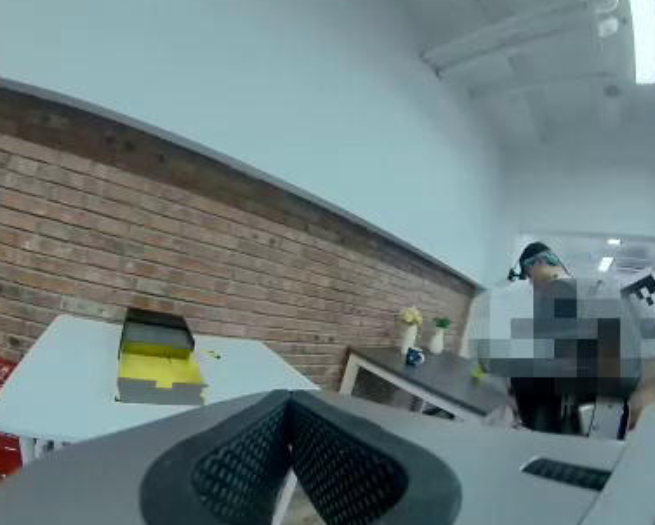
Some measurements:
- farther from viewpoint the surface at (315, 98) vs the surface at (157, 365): The surface at (315, 98)
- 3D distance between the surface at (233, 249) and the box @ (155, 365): 54.8 cm
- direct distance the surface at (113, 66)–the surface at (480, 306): 334.9 cm
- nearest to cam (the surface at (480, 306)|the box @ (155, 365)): The box @ (155, 365)
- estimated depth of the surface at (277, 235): 112.5 cm
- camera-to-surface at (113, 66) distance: 52.3 cm
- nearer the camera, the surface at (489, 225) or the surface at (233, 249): The surface at (233, 249)
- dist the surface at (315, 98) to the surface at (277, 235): 62.3 cm
